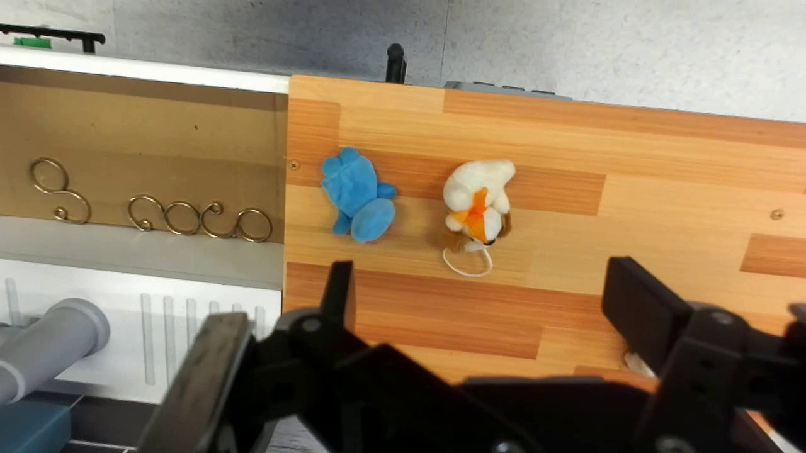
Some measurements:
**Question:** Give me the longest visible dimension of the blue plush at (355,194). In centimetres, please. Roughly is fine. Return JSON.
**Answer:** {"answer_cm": 7}

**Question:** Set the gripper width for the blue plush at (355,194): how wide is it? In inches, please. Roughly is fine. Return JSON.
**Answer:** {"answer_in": 2}

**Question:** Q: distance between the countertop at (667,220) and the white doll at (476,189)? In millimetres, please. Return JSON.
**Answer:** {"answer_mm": 151}

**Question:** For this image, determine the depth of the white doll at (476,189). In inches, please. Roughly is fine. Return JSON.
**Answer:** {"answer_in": 13}

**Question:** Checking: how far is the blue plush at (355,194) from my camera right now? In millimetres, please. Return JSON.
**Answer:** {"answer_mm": 323}

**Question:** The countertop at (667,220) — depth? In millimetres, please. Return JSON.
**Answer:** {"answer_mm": 353}

